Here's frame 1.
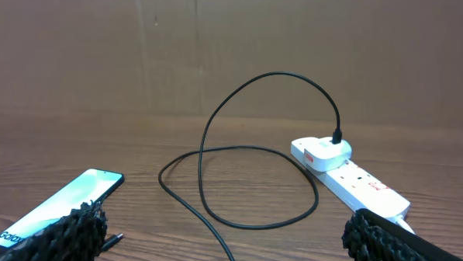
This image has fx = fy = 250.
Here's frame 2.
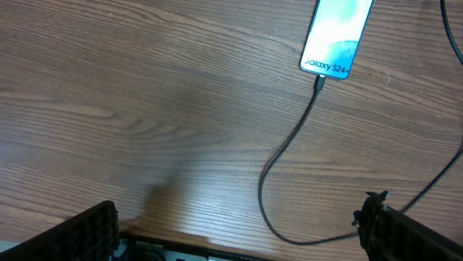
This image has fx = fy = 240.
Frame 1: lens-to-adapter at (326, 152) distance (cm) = 38.1
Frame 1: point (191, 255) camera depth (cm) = 28.7
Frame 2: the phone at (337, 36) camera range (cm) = 33.7
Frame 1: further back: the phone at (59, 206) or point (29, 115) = point (29, 115)
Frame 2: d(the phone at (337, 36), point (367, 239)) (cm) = 32.1
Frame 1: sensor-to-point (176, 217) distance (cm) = 33.9
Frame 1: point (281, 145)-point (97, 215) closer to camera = point (97, 215)
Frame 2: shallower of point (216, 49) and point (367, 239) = point (367, 239)
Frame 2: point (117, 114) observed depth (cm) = 36.2
